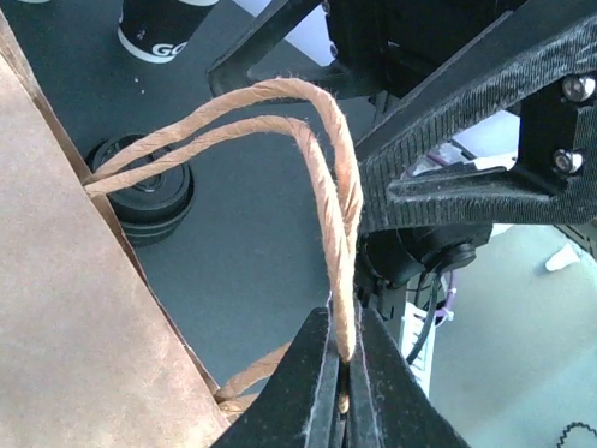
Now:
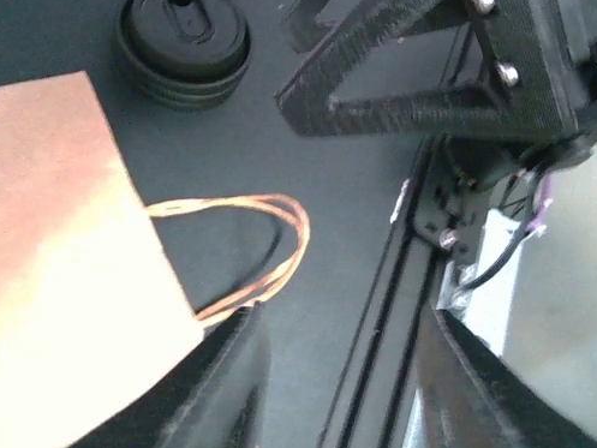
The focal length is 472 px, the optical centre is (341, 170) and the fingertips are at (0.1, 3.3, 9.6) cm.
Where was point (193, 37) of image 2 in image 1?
[146, 187]
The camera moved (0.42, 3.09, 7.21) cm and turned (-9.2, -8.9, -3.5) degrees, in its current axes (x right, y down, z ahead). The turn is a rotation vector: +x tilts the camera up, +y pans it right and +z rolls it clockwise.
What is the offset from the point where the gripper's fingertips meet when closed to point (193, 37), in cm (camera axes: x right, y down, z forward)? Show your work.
Match in image 1: (146, 187)
Lens distortion: small
With the camera's turn undone = (146, 187) rotated by (9.2, 8.9, 3.5) degrees = (228, 103)
Parallax in y = 103 - 37 = 66 px
Pixels from centre = 103 - 170 = -67 px
Depth = (focal length · move down - pixels from centre · move ahead) / parallax = (472 · 3.09 - (-67) · 7.21) / 66 = (1458.48 - (-483.07)) / 66 = 1941.55 / 66 = 29.4 cm
Right of the camera = (x - centre x) · depth / focal length = (193 - 341) · 29.4 / 472 = -9.2 cm
Down from the camera = (y - centre y) · depth / focal length = (37 - 170) · 29.4 / 472 = -8.3 cm
Offset = (right, down, depth) - fingertips = (-9.2, -8.3, 29.4) - (0.1, 3.3, 9.6) = (-9.3, -11.6, 19.8) cm
Would the fingertips close on that exact spot? no
